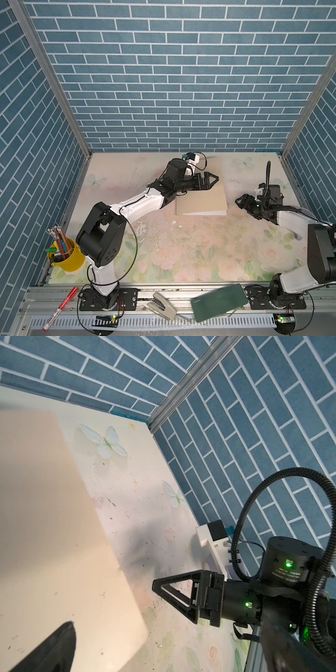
> Should the jaws be shifted right to match up with the tan cover located at column 6, row 525?
1) No
2) Yes
1)
> Along the approach direction, how far is the tan cover located at column 6, row 525 past the fingertips?
1) 1.388 m
2) 0.152 m
3) 0.664 m
4) 0.318 m
2)
